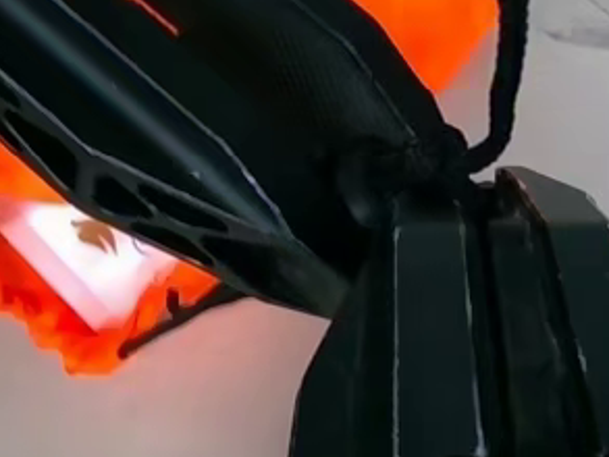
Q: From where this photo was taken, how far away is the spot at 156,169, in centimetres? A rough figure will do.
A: 9
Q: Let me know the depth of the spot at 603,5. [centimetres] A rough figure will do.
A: 30
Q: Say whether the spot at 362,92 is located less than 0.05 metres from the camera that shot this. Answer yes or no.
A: no
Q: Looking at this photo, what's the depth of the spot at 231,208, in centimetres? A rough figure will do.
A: 9
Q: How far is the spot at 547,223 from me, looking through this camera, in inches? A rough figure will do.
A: 3
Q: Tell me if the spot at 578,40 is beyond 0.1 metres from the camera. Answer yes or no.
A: yes
